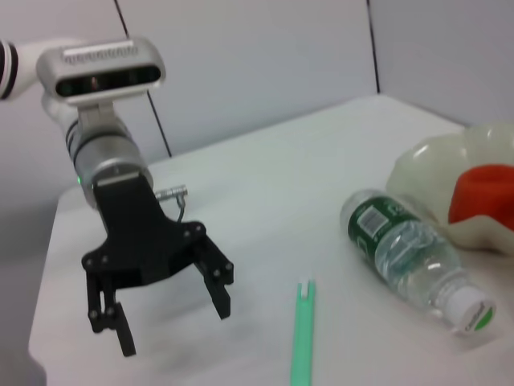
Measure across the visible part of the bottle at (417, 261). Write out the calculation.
Physical size ≈ 6.3 cm
Edges: (392, 290), (440, 236)
Size in pixels = √((440 − 392)² + (290 − 236)²) = 72 px
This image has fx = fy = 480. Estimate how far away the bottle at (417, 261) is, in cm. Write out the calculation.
Distance = focal length × physical size ÷ size in pixels = 480 × 6.3 ÷ 72 = 42.0 cm
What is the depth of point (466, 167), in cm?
55.8
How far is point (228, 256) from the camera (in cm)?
53.6
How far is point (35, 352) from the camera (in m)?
0.47
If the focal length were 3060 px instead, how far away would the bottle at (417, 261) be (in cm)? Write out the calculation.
Distance = focal length × physical size ÷ size in pixels = 3060 × 6.3 ÷ 72 = 267.8 cm
